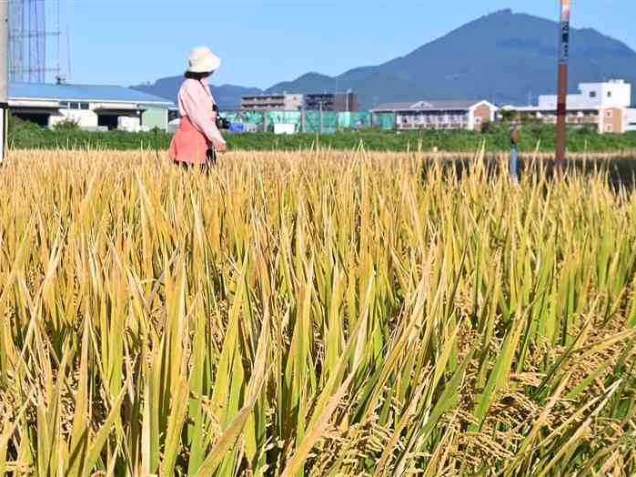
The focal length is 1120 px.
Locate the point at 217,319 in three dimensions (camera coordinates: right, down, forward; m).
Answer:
(-0.19, 0.16, 2.15)

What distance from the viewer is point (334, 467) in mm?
1600

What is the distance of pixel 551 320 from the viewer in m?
2.80

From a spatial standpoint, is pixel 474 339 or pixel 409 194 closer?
pixel 474 339

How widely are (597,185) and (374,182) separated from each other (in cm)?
141

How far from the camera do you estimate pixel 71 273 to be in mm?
2229

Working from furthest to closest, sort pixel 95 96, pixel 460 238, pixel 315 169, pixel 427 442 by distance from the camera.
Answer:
pixel 95 96 > pixel 315 169 > pixel 460 238 > pixel 427 442

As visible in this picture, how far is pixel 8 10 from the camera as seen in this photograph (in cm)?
787

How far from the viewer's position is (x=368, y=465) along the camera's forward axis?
189cm

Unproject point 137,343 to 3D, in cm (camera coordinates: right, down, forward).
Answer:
(-31, 18, 190)

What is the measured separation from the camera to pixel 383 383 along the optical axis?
177 centimetres

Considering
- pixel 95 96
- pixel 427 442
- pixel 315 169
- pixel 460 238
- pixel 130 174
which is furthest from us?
pixel 95 96

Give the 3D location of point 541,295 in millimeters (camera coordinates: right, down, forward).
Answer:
(540, 137, 2707)

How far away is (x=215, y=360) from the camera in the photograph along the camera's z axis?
1.97 metres

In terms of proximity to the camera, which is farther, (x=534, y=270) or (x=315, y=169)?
(x=315, y=169)

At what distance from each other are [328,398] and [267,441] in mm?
159

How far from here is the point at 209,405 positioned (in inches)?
64.3

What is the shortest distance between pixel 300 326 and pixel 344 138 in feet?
128

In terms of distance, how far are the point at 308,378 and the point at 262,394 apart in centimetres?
24

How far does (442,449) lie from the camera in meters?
2.12

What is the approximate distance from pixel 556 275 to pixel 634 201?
153 centimetres

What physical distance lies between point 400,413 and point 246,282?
413 mm

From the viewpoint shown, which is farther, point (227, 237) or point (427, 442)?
point (227, 237)
